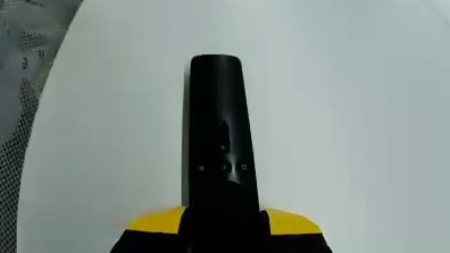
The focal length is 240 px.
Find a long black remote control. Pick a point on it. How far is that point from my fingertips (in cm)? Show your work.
Where the fingertips would meet: pixel (241, 191), depth ≈ 12.8 cm
Long black remote control: pixel (222, 168), depth ≈ 12.1 cm
Forward = object depth - fingertip depth = 12.1 - 12.8 = -0.7 cm
Right of the fingertips ≈ -1.1 cm
Down from the fingertips ≈ -1.6 cm
Distance = √(forward² + right² + down²) = √((-0.7)² + (-1.1)² + (-1.6)²) = 2.1 cm
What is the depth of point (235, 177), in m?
0.119
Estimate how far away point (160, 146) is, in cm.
14.7
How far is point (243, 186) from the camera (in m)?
0.116
